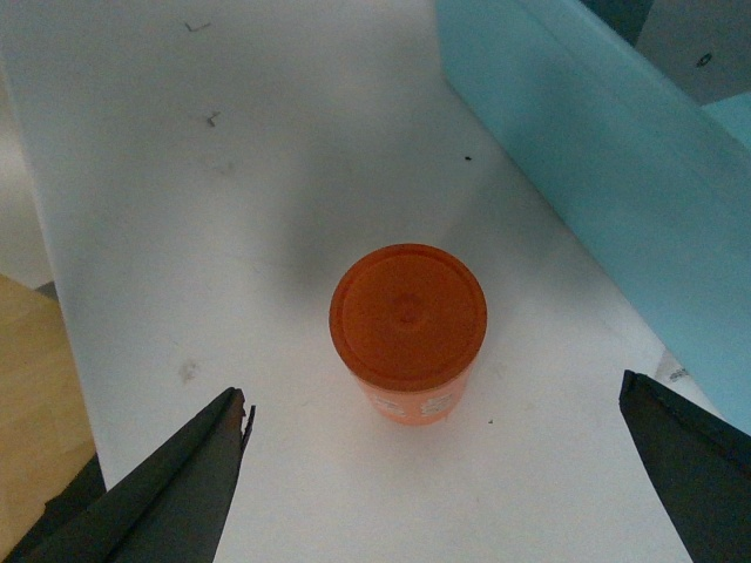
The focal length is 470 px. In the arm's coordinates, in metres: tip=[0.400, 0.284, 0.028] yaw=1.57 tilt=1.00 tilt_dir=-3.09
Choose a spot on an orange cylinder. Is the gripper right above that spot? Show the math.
Orange cylinder: pixel (407, 316)
Going straight down, the gripper lands at: (413, 455)
Gap right in the picture ≈ -0.001 m
Gap up in the picture ≈ 0.027 m
Picture right, in the arm's axes = (cos(yaw), sin(yaw)) = (cos(1.57), sin(1.57)) = (0.001, 1.000)
Picture up, in the arm's axes = (-sin(yaw), cos(yaw)) = (-1.000, 0.001)
Move = gap right * picture right + gap up * picture up = -0.001 * (0.001, 1.000) + 0.027 * (-1.000, 0.001) = (-0.027, -0.001) m
New position = tip + move = (0.400, 0.284) + (-0.027, -0.001) = (0.373, 0.283) m
Length of the move = sqrt((-0.027)^2 + (-0.001)^2) = 0.027 m
Lined up (within 0.02 m)? 0.027 >= 0.02, so no
